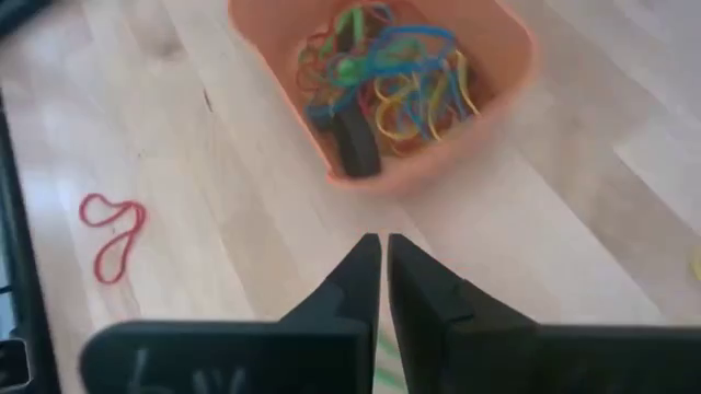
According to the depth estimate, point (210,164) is 326 mm from the camera.
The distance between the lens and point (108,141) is 367 mm.
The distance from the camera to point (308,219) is 287 mm.
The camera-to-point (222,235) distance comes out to 303 mm.
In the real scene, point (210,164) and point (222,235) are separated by 69 mm, point to point.
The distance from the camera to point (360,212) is 278 mm.
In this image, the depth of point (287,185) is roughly 301 mm.
